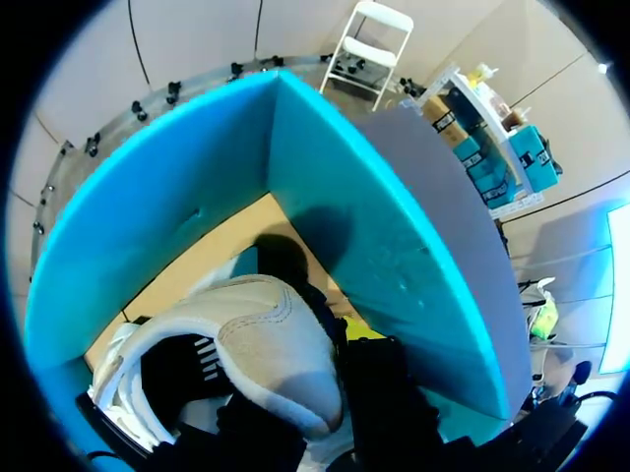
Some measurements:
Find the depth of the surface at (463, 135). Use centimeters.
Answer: Approximately 81 cm.
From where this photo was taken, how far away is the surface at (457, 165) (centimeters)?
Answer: 31 cm, roughly.
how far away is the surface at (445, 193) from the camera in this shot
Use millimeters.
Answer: Its depth is about 278 mm.
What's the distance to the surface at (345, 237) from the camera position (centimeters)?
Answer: Depth: 12 cm.
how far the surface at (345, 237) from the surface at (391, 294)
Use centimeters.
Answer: Looks like 4 cm.
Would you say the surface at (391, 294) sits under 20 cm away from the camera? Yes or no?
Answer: yes
